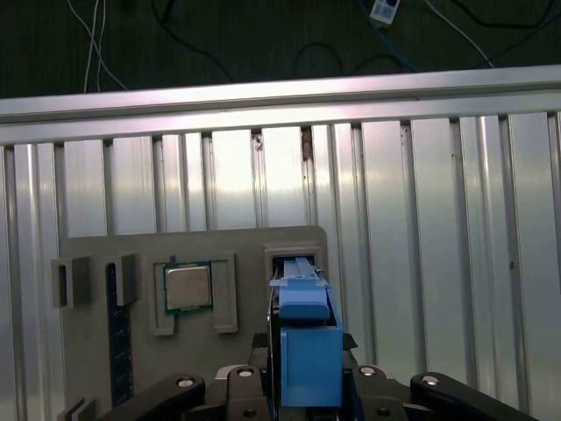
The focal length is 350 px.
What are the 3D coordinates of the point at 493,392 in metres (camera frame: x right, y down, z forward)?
(0.172, 0.142, 0.275)

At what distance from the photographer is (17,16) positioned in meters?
1.14

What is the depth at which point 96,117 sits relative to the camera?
28.3 centimetres

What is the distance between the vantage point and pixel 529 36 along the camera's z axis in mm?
1145

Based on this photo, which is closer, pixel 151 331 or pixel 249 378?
pixel 249 378

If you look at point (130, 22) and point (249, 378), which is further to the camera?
point (130, 22)

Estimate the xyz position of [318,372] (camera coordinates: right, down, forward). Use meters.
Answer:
(0.014, 0.054, 0.118)

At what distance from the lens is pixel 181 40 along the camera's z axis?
112.7 cm

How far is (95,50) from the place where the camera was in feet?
3.72

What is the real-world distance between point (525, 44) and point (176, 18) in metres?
1.16

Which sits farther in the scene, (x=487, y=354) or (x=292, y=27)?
(x=292, y=27)

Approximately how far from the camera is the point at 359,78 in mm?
280

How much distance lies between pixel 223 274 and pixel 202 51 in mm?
1058

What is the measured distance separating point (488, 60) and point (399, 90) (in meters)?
1.12

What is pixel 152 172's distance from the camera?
279mm

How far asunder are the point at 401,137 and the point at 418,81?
0.05 meters

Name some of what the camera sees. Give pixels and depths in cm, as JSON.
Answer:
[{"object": "grey fixture plate", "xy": [237, 250], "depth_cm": 26.8}, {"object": "memory stick", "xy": [119, 350], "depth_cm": 25.2}, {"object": "square processor chip", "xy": [188, 288], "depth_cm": 25.8}, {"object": "disk", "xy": [308, 346], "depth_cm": 11.9}]

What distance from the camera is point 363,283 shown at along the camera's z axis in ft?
0.91
